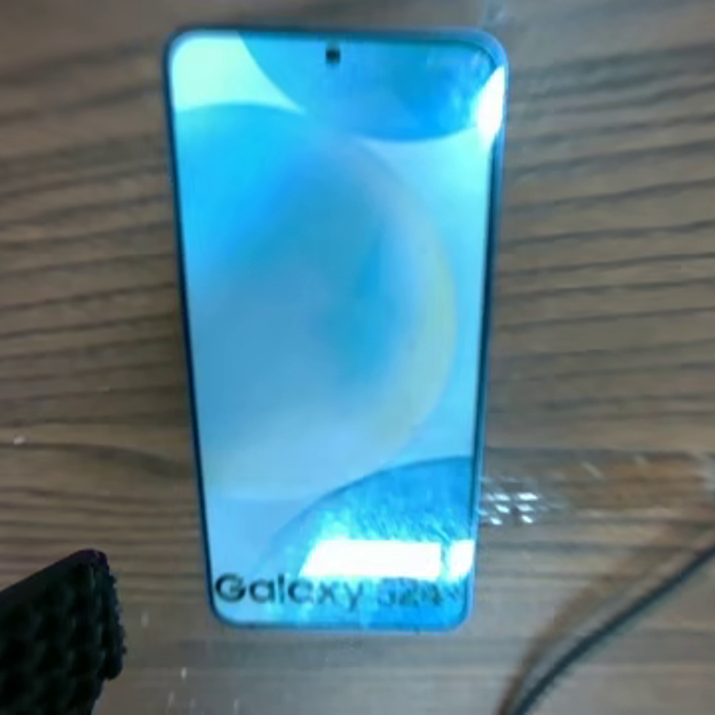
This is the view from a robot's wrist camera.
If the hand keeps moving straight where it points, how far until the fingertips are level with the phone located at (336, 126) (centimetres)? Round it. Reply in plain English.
The approach depth from the fingertips to the phone located at (336, 126) is about 8 cm.

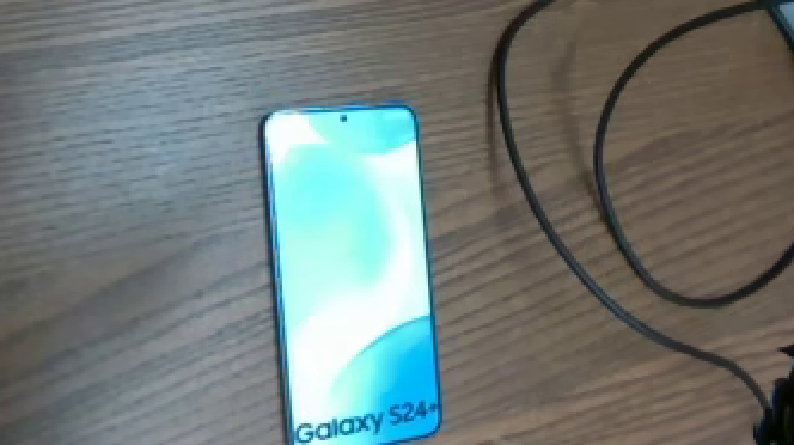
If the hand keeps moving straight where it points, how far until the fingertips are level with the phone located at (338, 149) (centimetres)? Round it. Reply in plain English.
The approach depth from the fingertips to the phone located at (338, 149) is about 25 cm.

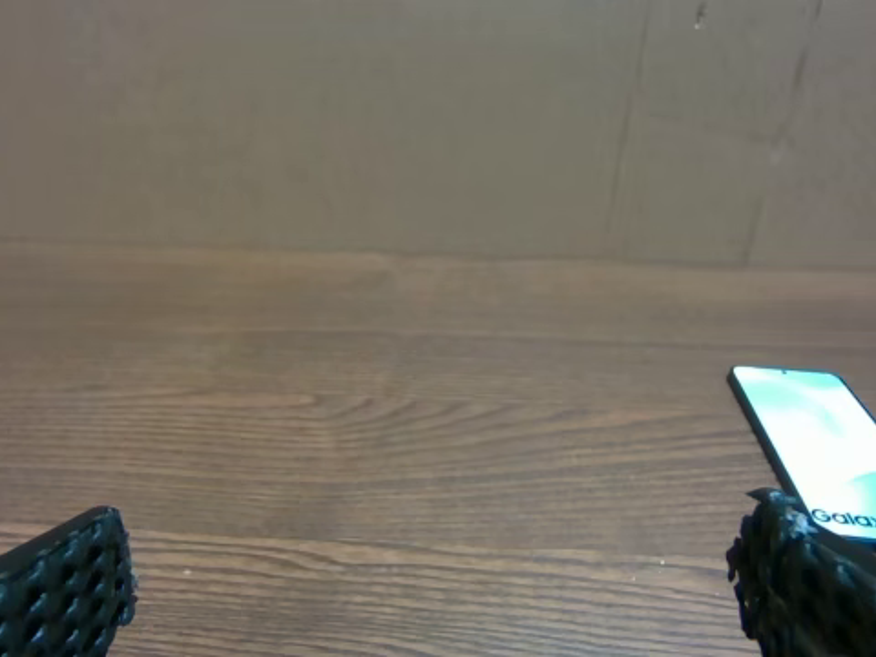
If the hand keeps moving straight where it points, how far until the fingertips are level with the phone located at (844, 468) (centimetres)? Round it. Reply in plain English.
The approach depth from the fingertips to the phone located at (844, 468) is about 20 cm.

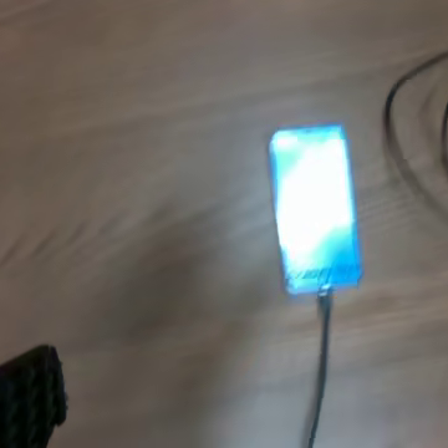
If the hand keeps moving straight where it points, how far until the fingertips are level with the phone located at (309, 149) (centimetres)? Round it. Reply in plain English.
The approach depth from the fingertips to the phone located at (309, 149) is about 32 cm.

